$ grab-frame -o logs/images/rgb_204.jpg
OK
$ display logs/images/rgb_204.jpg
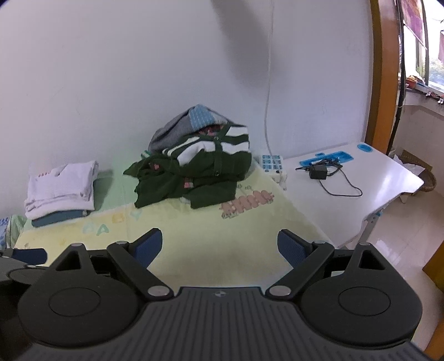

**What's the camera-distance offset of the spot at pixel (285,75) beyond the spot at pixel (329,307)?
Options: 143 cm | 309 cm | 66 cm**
66 cm

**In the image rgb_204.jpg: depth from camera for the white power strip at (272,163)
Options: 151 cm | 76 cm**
76 cm

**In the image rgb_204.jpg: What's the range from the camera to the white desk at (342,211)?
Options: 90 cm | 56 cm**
56 cm

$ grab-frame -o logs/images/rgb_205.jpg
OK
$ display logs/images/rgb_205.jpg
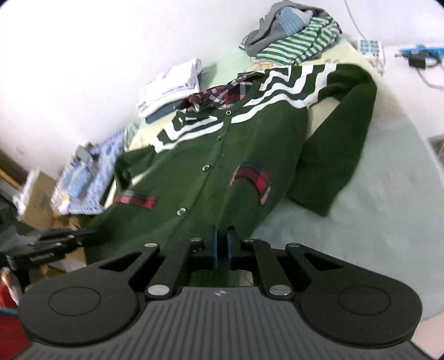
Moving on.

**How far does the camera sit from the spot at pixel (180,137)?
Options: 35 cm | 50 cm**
50 cm

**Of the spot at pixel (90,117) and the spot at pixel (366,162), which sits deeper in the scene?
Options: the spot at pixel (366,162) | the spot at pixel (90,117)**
the spot at pixel (90,117)

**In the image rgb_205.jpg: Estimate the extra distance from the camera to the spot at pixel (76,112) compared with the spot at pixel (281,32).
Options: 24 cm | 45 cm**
45 cm

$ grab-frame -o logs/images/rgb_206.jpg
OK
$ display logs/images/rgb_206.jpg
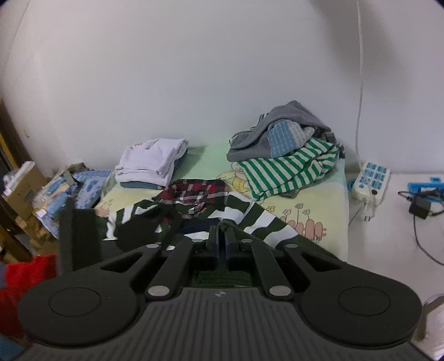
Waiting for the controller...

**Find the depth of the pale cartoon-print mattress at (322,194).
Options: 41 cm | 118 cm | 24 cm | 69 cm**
41 cm

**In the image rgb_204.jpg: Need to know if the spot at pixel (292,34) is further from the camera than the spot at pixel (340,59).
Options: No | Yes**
No

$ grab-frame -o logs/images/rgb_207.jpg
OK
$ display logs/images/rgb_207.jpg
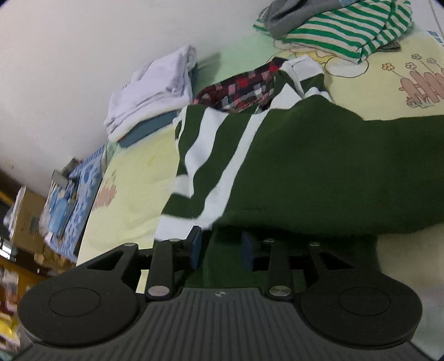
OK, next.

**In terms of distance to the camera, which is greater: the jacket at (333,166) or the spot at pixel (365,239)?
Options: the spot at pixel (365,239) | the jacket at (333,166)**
the jacket at (333,166)

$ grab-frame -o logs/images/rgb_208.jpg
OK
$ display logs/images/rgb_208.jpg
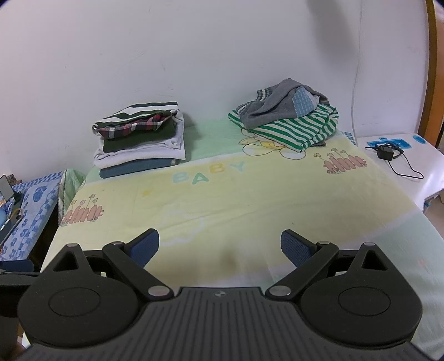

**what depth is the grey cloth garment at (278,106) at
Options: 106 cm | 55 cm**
55 cm

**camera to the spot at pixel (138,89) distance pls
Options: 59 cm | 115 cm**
59 cm

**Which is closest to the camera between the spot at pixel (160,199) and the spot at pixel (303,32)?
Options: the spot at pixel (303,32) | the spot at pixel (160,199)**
the spot at pixel (160,199)

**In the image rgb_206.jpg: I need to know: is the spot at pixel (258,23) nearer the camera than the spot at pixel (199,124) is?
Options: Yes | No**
Yes

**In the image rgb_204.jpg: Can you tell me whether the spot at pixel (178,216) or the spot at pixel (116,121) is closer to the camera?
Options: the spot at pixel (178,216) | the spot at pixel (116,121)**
the spot at pixel (178,216)

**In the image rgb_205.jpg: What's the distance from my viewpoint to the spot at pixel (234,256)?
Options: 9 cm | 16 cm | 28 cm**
9 cm

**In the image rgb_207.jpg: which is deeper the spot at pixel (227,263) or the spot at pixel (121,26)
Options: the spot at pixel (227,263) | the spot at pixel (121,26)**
the spot at pixel (121,26)

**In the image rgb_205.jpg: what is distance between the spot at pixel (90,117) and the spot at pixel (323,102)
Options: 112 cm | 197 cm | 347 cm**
112 cm

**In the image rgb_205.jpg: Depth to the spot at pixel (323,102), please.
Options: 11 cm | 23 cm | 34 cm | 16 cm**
34 cm

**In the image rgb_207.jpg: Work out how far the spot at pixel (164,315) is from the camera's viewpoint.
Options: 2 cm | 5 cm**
5 cm

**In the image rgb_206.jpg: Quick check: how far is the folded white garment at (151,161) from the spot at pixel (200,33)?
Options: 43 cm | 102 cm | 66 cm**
43 cm

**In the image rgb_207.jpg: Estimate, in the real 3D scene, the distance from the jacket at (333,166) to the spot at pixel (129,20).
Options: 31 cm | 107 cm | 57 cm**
57 cm

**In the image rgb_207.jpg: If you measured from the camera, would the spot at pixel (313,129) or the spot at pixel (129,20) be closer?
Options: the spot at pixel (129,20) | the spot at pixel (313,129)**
the spot at pixel (313,129)

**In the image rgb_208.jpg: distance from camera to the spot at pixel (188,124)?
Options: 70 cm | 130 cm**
70 cm

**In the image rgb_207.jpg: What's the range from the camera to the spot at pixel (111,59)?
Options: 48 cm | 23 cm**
48 cm

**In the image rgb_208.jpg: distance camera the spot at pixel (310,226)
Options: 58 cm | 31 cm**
31 cm

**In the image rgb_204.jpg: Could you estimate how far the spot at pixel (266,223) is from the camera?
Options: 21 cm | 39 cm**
39 cm

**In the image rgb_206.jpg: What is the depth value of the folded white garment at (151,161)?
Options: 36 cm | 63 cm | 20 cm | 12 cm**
63 cm

